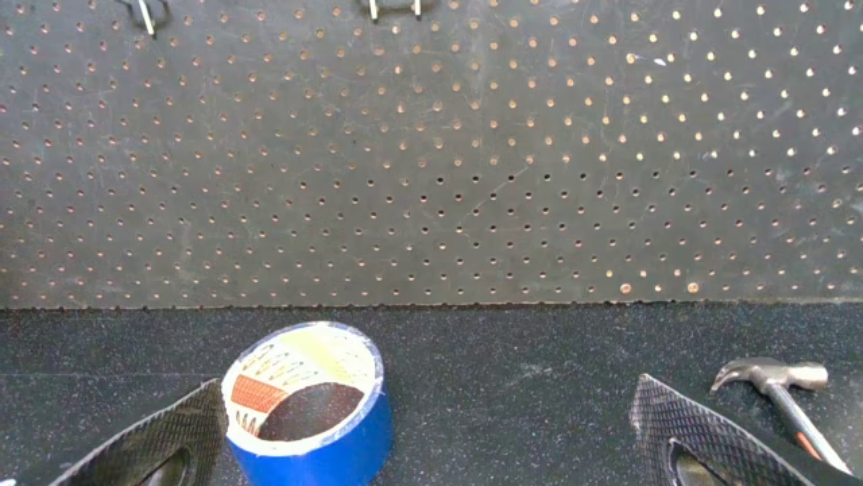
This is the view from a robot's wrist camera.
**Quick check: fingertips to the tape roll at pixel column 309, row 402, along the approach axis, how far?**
5 in

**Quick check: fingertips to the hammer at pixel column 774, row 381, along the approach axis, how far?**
5 in

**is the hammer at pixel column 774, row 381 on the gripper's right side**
yep

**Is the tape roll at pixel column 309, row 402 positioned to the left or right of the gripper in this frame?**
left

